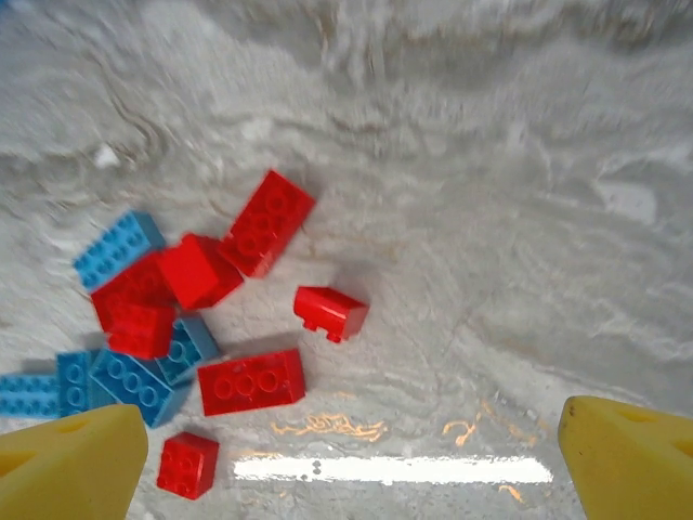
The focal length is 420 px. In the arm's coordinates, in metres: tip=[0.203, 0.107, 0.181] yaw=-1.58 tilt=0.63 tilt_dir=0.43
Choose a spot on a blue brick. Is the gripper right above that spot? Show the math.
Blue brick: at (133, 237)
Spot straight below the gripper: (435, 350)
Error right in the picture ≈ -0.199 m
Error up in the picture ≈ 0.078 m
Picture right, in the arm's axes = (cos(yaw), sin(yaw)) = (cos(-1.58), sin(-1.58)) = (-0.009, -1.000)
Picture up, in the arm's axes = (-sin(yaw), cos(yaw)) = (1.000, -0.009)
Move = error right × picture right + error up × picture up = -0.199 × (-0.009, -1.000) + 0.078 × (1.000, -0.009) = (0.080, 0.198) m
Target = tip + move = (0.203, 0.107) + (0.080, 0.198) = (0.283, 0.305) m
Length of the move = √(0.080² + 0.198²) = 0.214 m
Lined up (within 0.02 m)? 0.214 ≥ 0.02, so no
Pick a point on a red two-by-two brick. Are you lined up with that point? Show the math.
Red two-by-two brick: at (188, 455)
Spot straight below the gripper: (435, 350)
Error right in the picture ≈ -0.159 m
Error up in the picture ≈ -0.066 m
Picture right, in the arm's axes = (cos(yaw), sin(yaw)) = (cos(-1.58), sin(-1.58)) = (-0.009, -1.000)
Picture up, in the arm's axes = (-sin(yaw), cos(yaw)) = (1.000, -0.009)
Move = error right × picture right + error up × picture up = -0.159 × (-0.009, -1.000) + (-0.066) × (1.000, -0.009) = (-0.065, 0.160) m
Target = tip + move = (0.203, 0.107) + (-0.065, 0.160) = (0.138, 0.267) m
Length of the move = √((-0.065)² + 0.160²) = 0.173 m
Lined up (within 0.02 m)? 0.173 ≥ 0.02, so no
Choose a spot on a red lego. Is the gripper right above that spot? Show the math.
Red lego: at (258, 237)
Spot straight below the gripper: (435, 350)
Error right in the picture ≈ -0.105 m
Error up in the picture ≈ 0.072 m
Picture right, in the arm's axes = (cos(yaw), sin(yaw)) = (cos(-1.58), sin(-1.58)) = (-0.009, -1.000)
Picture up, in the arm's axes = (-sin(yaw), cos(yaw)) = (1.000, -0.009)
Move = error right × picture right + error up × picture up = -0.105 × (-0.009, -1.000) + 0.072 × (1.000, -0.009) = (0.073, 0.104) m
Target = tip + move = (0.203, 0.107) + (0.073, 0.104) = (0.276, 0.211) m
Length of the move = √(0.073² + 0.104²) = 0.127 m
Lined up (within 0.02 m)? 0.127 ≥ 0.02, so no
